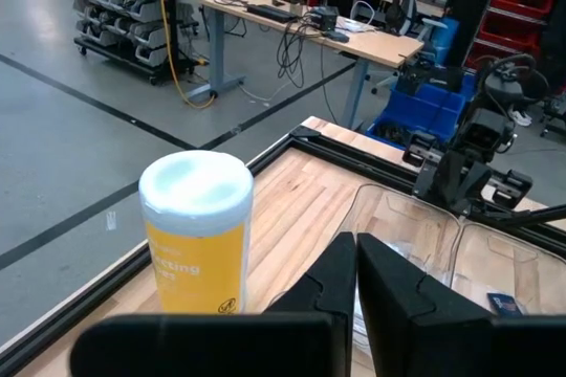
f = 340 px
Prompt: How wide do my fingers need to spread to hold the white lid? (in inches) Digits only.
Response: 3.9

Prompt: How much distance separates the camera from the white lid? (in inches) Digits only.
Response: 12.5

